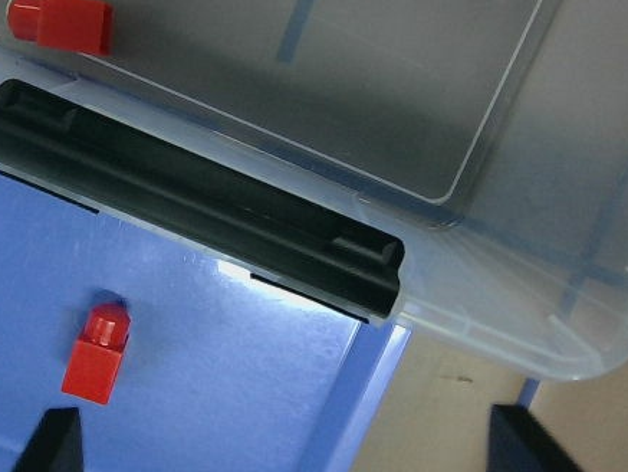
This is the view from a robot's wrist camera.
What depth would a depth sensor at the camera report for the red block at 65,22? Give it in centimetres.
38.7 cm
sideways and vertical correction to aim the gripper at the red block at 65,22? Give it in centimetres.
left 11.2 cm, up 12.2 cm
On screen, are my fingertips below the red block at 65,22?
yes
